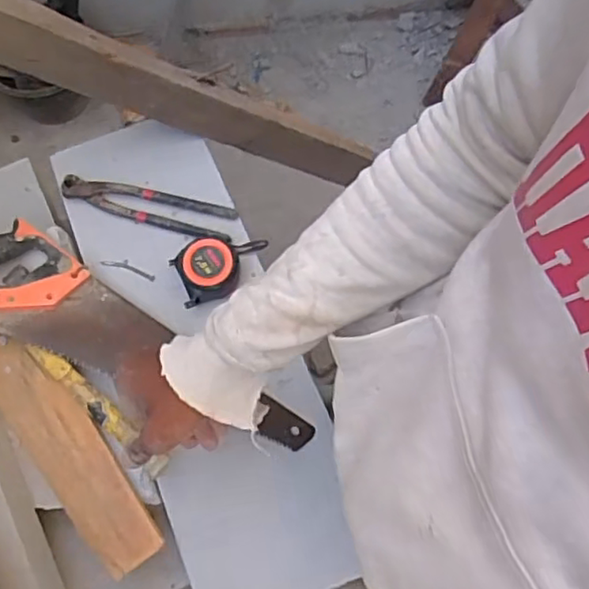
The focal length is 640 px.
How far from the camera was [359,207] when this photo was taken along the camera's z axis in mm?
462

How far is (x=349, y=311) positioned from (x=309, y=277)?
0.141 feet

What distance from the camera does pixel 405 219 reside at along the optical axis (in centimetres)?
44.6

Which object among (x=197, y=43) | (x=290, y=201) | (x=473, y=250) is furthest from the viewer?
(x=197, y=43)

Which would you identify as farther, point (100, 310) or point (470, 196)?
point (100, 310)

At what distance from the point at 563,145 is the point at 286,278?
214 mm

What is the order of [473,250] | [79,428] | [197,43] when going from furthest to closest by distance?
[197,43] → [79,428] → [473,250]

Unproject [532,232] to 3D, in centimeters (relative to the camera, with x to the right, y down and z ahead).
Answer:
(11.8, -3.2, 33.6)

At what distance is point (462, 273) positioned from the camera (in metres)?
0.44

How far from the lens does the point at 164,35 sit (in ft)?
5.90

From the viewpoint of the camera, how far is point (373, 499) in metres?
0.50

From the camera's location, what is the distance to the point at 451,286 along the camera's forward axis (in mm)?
443

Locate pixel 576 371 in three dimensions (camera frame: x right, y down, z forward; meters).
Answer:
(0.128, 0.035, 0.315)

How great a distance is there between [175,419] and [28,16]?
414 millimetres

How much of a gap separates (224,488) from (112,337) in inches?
8.08

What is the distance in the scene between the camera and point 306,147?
898 millimetres

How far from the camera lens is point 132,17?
172.4cm

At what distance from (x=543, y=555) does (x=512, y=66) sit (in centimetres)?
27.1

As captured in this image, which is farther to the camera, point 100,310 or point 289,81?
point 289,81

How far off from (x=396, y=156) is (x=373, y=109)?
1.50 metres

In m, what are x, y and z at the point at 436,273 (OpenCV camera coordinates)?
(0.100, -0.016, 0.476)

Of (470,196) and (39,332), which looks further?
(39,332)

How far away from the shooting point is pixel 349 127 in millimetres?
1865
